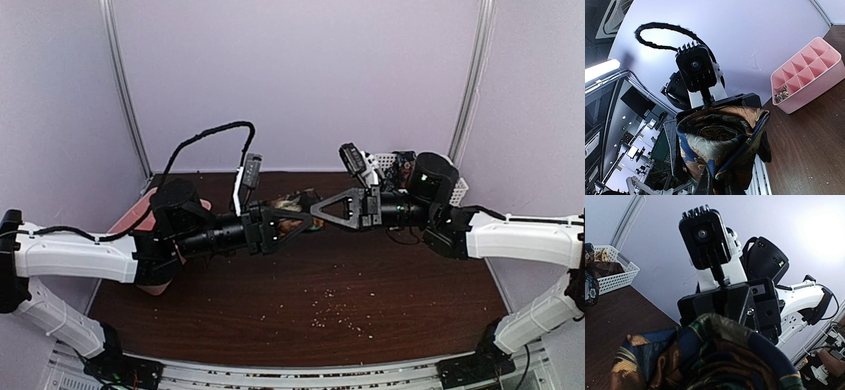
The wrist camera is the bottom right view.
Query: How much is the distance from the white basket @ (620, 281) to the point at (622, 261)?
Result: It comes to 13.8cm.
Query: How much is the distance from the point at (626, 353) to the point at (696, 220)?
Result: It comes to 11.0cm.
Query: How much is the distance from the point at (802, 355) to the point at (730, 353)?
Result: It comes to 75.1cm.
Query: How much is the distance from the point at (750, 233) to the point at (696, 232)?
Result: It comes to 55.5cm.
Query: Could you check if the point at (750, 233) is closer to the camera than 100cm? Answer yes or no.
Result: Yes
